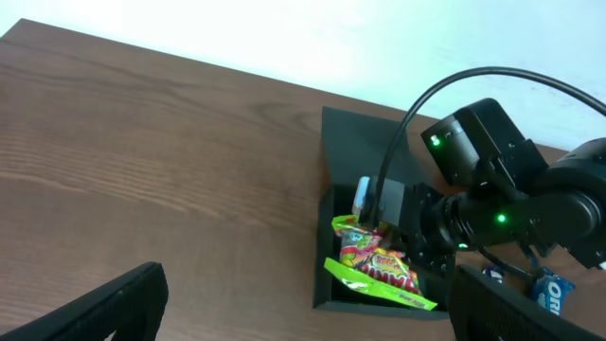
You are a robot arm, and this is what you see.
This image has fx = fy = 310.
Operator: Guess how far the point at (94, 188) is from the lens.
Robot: about 0.495 m
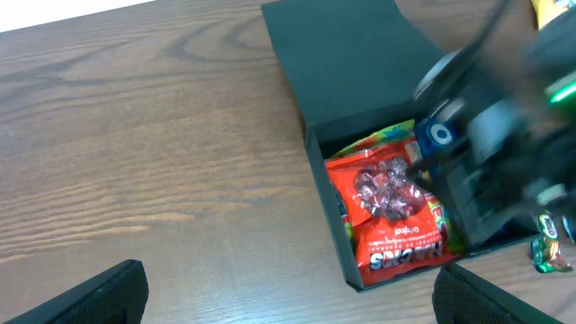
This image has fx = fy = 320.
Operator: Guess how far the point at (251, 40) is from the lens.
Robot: about 0.473 m
